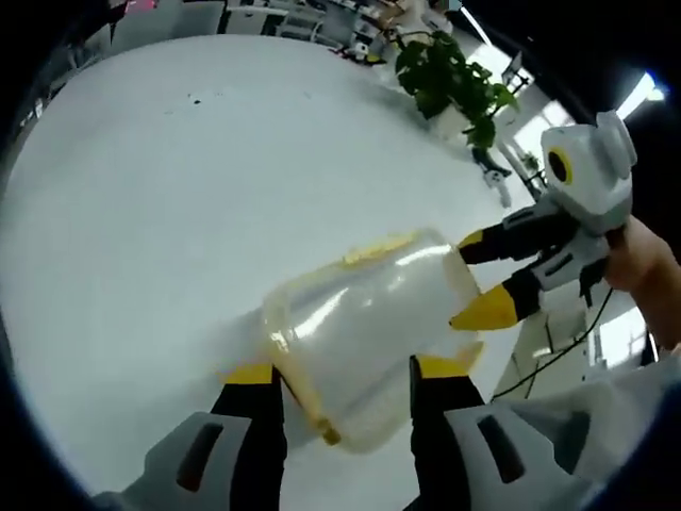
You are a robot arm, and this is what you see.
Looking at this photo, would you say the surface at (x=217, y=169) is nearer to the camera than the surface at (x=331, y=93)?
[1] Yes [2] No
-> [1] Yes
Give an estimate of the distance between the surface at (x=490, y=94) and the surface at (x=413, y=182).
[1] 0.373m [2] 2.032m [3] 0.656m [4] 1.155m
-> [1] 0.373m
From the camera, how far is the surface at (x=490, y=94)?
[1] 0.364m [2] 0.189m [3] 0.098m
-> [1] 0.364m
